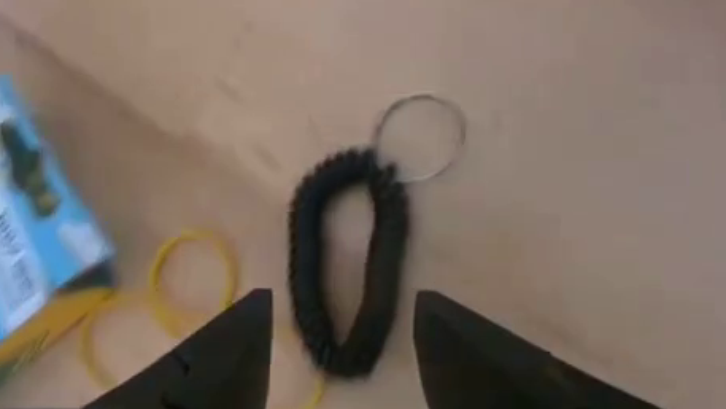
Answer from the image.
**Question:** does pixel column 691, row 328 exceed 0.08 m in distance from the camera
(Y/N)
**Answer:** Y

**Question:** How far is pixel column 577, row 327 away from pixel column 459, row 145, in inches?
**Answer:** They're about 2.1 in apart.

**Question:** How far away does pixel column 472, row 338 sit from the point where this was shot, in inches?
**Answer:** Its depth is about 3.3 in.

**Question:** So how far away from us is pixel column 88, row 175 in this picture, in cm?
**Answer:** 16.2 cm.

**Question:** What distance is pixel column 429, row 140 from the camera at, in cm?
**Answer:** Pixel column 429, row 140 sits about 14.2 cm away.

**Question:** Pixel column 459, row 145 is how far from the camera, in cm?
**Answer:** Estimated at 14.0 cm.

